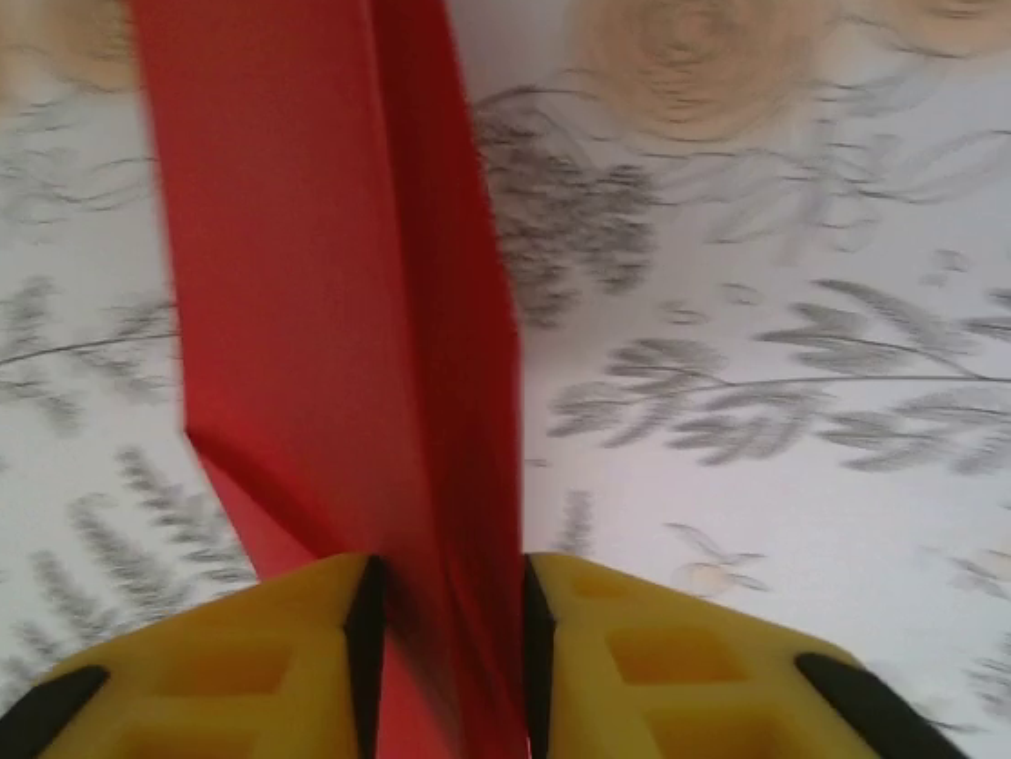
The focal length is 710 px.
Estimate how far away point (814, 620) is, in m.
0.14
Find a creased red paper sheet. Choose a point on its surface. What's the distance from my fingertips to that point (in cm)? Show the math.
Where the fingertips would meet: at (450, 583), depth ≈ 9.4 cm
Creased red paper sheet: at (351, 351), depth ≈ 12.6 cm
Forward = object depth - fingertip depth = 12.6 - 9.4 = 3.2 cm
Right of the fingertips ≈ -1.7 cm
Down from the fingertips ≈ -3.0 cm
Distance = √(forward² + right² + down²) = √(3.2² + (-1.7)² + (-3.0)²) = 4.7 cm
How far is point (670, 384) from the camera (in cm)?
13.2
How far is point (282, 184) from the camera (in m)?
0.12
